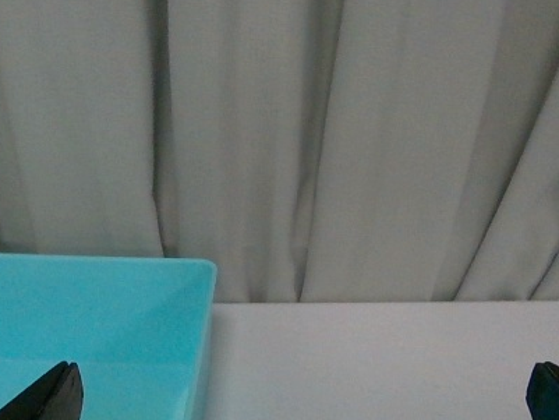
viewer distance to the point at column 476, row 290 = 555 millimetres.
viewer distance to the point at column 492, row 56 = 429 millimetres.
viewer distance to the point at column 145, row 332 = 438 millimetres.
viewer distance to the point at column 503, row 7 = 413 millimetres.
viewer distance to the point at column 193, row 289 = 418 millimetres.
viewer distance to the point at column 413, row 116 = 440 millimetres.
